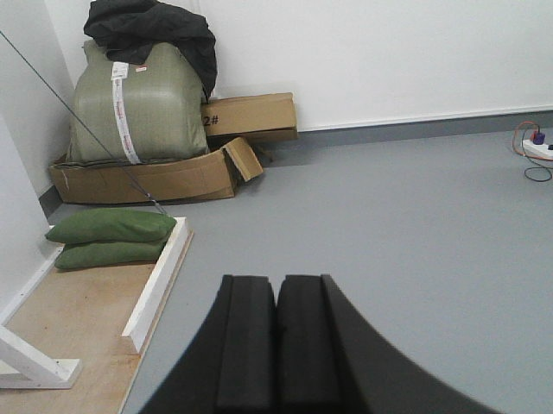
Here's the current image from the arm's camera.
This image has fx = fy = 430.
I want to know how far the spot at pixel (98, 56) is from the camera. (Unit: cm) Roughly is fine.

208 cm.

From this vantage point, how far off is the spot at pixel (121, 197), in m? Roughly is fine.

2.12 m.

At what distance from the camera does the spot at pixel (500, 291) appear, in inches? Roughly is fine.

53 in.

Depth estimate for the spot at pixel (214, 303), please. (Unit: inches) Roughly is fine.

5 in.

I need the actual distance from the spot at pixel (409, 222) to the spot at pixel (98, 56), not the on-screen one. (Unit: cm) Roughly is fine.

163 cm.

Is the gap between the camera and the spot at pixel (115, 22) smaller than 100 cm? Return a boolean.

False

